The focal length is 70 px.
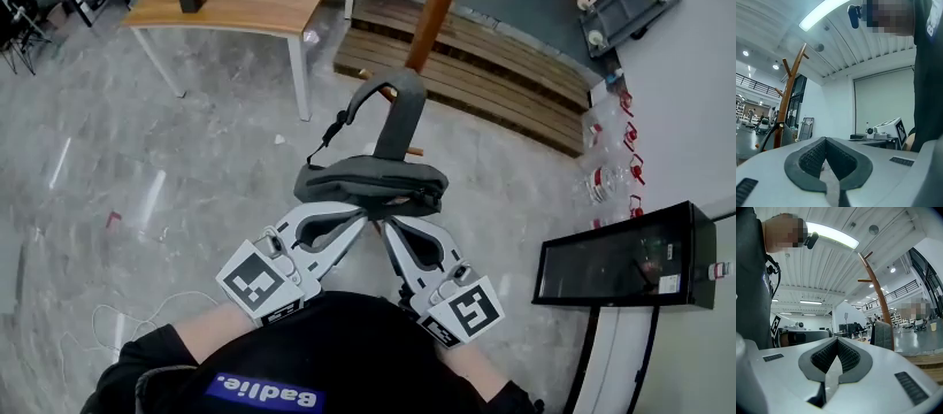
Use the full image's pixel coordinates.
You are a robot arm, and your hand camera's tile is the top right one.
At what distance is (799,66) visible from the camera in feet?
5.945

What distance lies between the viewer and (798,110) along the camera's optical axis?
11.342ft

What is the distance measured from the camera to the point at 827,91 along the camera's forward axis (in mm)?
2521

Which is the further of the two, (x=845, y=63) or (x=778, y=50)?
(x=845, y=63)

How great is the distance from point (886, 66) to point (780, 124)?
7.777 feet

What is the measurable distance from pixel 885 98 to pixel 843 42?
1.681m

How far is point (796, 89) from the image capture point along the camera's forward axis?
13.920 ft

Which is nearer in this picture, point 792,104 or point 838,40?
point 838,40

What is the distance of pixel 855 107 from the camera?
6.882 feet

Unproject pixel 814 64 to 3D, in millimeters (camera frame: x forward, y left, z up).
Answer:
(2021, 751, 1225)

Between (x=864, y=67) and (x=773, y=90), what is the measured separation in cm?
661.6

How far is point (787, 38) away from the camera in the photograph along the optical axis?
3.430ft

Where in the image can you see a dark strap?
(768, 136)

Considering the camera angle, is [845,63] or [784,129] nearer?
[784,129]

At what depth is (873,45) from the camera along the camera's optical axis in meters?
1.429

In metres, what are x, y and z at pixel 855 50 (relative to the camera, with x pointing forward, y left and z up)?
(1.588, -0.444, 1.319)

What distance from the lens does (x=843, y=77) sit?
93.40 inches

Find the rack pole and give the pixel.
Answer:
[788,96]

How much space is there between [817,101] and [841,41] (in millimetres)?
2045
